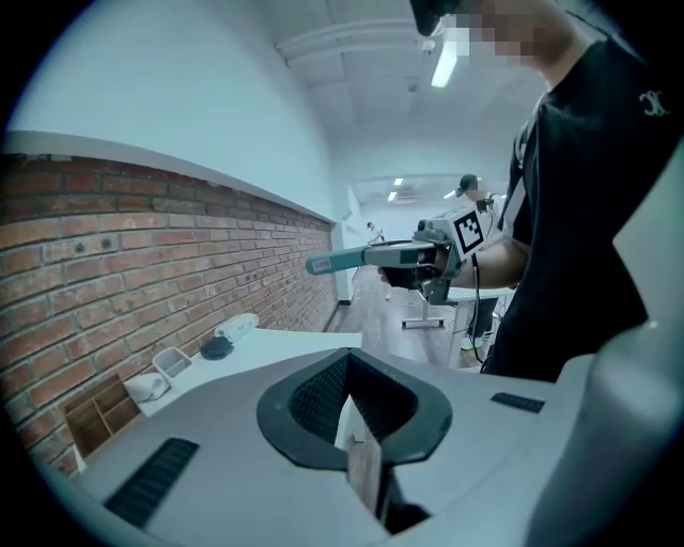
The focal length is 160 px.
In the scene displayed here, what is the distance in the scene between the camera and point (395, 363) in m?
0.087

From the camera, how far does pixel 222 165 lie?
469mm

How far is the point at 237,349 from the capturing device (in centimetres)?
49.3

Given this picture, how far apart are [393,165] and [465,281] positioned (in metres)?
2.696

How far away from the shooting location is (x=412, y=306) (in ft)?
8.039

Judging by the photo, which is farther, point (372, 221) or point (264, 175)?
point (372, 221)

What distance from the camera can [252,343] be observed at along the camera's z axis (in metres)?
0.540

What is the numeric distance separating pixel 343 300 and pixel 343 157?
8.009ft

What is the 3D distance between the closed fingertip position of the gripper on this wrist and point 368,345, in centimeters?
169.6

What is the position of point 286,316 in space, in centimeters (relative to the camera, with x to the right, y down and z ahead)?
(-43.3, 33.6, 114.3)

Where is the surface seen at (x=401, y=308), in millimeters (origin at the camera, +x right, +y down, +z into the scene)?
(884, 571, 2420)

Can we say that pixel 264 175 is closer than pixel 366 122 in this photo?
Yes

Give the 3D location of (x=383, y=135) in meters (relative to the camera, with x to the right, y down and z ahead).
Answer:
(0.634, -2.280, 2.169)

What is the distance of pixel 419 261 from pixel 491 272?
0.161 metres

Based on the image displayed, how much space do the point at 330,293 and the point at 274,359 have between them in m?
1.922

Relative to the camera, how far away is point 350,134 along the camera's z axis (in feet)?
7.434

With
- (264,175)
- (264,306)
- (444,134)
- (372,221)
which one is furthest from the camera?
(372,221)

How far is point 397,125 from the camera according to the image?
6.826 feet

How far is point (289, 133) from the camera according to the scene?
971 mm

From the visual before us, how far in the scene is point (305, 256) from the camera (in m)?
1.556

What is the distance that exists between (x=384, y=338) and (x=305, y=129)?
236.7cm

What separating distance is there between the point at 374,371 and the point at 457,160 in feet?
10.723

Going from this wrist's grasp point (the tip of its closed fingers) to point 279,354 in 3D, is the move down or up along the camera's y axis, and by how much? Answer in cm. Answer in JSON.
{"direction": "down", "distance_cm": 22.3}

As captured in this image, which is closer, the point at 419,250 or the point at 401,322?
the point at 419,250

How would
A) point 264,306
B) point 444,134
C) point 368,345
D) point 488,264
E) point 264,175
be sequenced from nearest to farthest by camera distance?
1. point 488,264
2. point 264,175
3. point 264,306
4. point 368,345
5. point 444,134

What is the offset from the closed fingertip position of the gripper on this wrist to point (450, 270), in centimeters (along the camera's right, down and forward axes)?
(13.9, -5.5, 9.2)

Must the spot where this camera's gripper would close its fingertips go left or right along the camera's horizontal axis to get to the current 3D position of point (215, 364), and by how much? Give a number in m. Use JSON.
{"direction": "left", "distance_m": 0.434}
